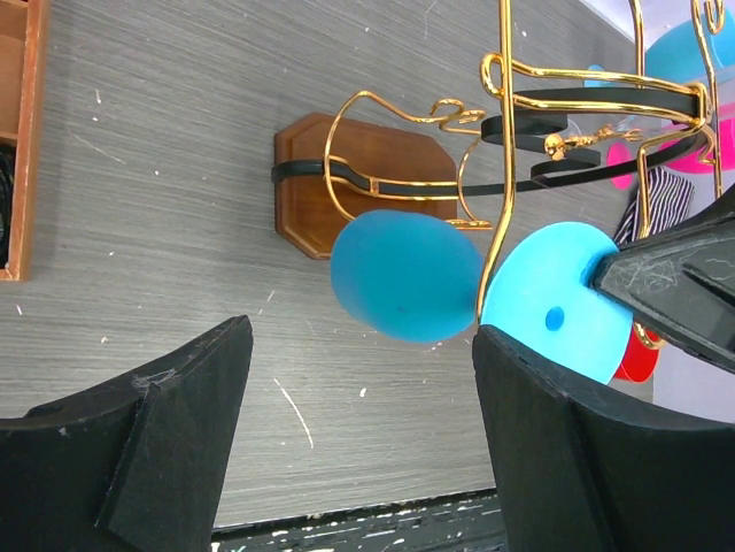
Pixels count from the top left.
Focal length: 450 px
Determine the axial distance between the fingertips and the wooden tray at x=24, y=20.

229 mm from the fingertips.

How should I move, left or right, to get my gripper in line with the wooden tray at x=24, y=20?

Left, judging by the image.

